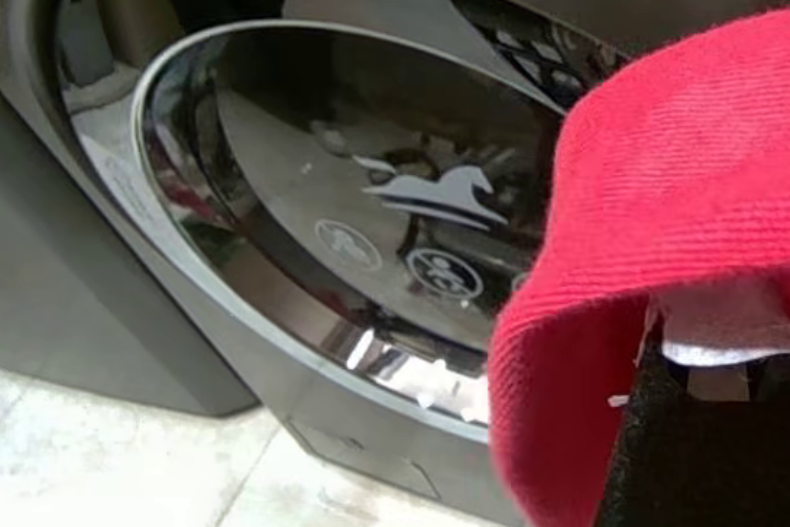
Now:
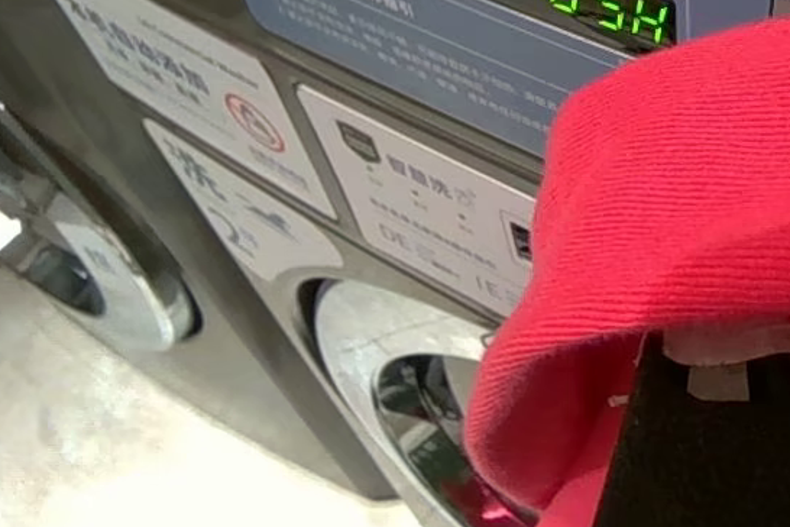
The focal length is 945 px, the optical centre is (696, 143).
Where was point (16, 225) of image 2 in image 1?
out of view
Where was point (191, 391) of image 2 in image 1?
[2, 356]
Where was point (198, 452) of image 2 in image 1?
[19, 415]
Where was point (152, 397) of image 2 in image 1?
out of view
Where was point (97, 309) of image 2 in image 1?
out of view
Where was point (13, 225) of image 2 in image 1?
out of view
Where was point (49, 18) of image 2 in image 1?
out of view
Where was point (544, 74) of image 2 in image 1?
out of view
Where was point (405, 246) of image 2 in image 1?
out of view
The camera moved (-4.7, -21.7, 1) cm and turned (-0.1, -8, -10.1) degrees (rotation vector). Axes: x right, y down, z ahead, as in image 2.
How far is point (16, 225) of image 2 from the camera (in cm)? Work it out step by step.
In image 1: out of view, so can't triangulate
Depth by eye ≈ 95.3 cm
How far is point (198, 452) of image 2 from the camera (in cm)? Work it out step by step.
In image 1: (19, 415)
Lens distortion: small
Corrected for the turn = (19, 415) rotated by (0.1, 8, 10.1) degrees = (169, 289)
Shift in y = 289 − 452 = -163 px
Pixels from centre = 289 − 143 = 146 px
Depth = (focal length × move down − pixels from centre × move ahead) ÷ shift = (945 × (-21.7) − 146 × 1) ÷ (-163) = (-20506.5 − 146) ÷ (-163) = -20652.5 ÷ (-163) = 126.7 cm
